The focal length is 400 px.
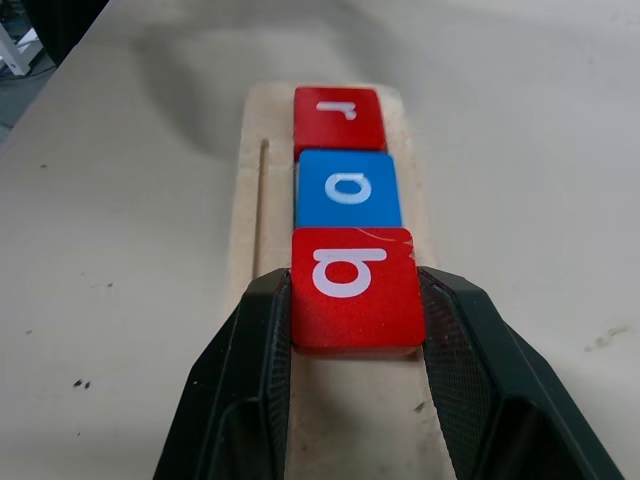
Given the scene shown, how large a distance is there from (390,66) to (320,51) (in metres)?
0.03

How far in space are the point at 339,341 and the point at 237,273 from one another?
0.04 m

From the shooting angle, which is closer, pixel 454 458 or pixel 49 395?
pixel 454 458

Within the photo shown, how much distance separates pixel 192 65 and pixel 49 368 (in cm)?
12.8

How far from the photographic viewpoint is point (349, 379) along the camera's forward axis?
3.84 inches

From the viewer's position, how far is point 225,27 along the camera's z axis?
18.5 cm

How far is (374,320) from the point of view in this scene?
8.8 cm

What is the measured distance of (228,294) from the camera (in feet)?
0.36

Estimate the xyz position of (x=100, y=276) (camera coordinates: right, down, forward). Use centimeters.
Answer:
(-6.2, 1.1, 11.4)

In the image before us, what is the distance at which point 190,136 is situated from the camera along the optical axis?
0.475 feet

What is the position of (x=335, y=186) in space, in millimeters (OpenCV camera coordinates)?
(6, -15, 113)

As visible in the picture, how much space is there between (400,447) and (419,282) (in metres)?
0.04

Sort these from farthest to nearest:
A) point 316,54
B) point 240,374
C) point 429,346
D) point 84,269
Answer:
point 316,54
point 84,269
point 429,346
point 240,374

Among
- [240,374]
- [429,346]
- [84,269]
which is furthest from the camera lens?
[84,269]

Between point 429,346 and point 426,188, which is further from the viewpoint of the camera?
point 426,188

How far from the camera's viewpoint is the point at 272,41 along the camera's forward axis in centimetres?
18.1

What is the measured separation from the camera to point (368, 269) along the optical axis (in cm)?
9.6

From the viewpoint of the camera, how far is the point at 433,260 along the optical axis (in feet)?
0.39

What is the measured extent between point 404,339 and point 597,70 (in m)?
0.18

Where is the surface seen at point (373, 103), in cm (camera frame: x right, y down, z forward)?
(2.1, -4.8, 13.9)

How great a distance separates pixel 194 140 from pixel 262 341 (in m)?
0.10

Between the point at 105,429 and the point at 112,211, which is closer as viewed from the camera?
the point at 105,429

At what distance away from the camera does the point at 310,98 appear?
0.14m
